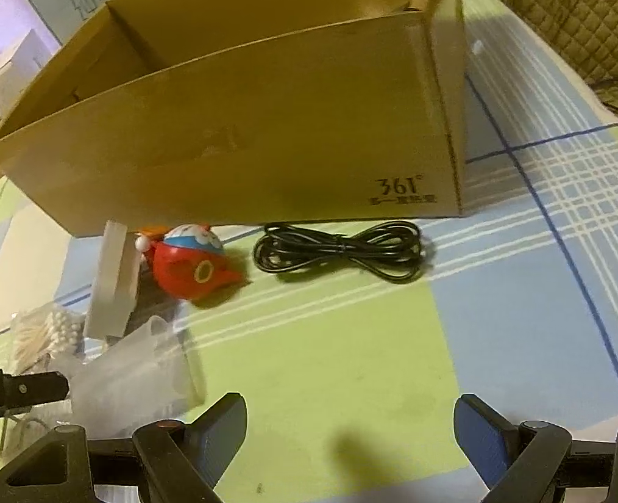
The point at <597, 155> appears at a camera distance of 24.0 centimeters.
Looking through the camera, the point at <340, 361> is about 22.6 centimeters away.
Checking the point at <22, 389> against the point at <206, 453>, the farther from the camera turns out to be the point at <22, 389>.
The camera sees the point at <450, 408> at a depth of 19.1 centimeters.
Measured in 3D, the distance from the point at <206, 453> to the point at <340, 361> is 13.4 centimeters.
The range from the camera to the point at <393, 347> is 22.0 centimeters.
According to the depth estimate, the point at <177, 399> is 24.5 centimeters from the camera.
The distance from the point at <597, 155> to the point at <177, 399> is 29.4 centimeters.
